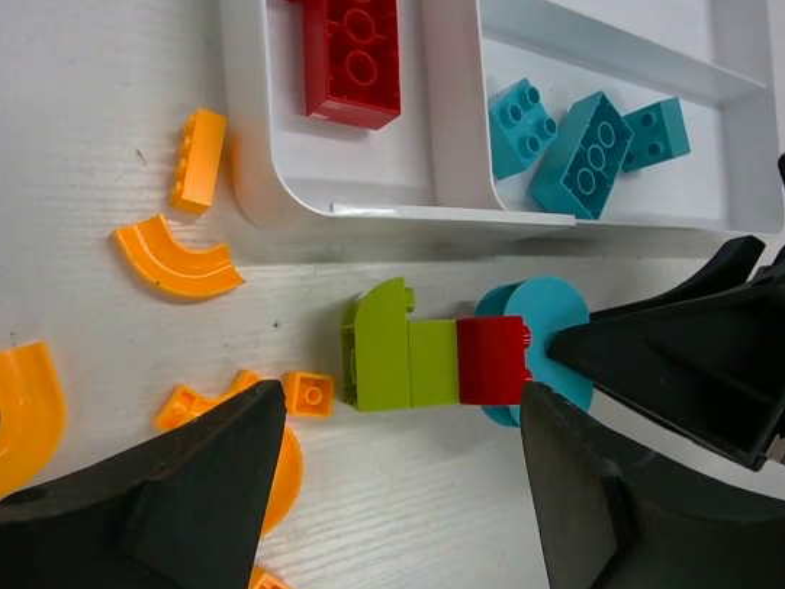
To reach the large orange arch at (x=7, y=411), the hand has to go left.
